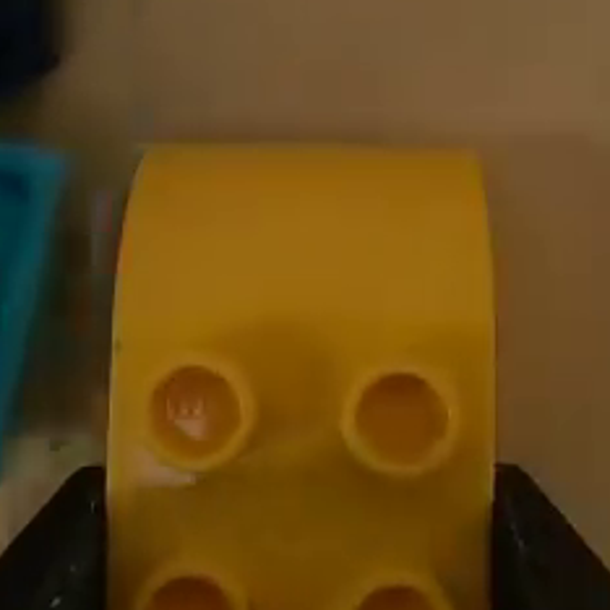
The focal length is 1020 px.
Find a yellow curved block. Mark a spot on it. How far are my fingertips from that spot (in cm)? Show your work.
Where the fingertips would meet: pixel (285, 528), depth: about 9.5 cm
Yellow curved block: pixel (301, 434), depth: about 8.5 cm
Ahead = object depth - fingertip depth = 8.5 - 9.5 = -1.0 cm
Right of the fingertips: about 0.1 cm
Down from the fingertips: about -1.1 cm
Total distance = sqrt(ahead^2 + right^2 + down^2) = sqrt((-1.0)^2 + 0.1^2 + (-1.1)^2) = 1.5 cm
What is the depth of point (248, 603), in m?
0.08
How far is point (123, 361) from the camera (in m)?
0.09
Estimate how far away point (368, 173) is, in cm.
9.7
